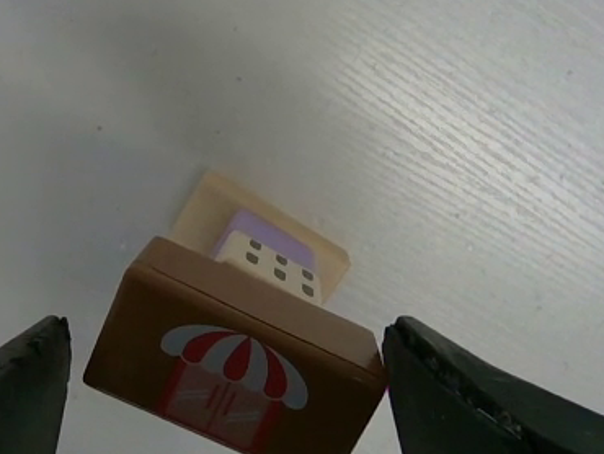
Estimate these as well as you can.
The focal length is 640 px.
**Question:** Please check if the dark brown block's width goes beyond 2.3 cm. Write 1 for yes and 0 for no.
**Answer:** 1

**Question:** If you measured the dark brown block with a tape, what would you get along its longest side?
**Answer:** 5.9 cm

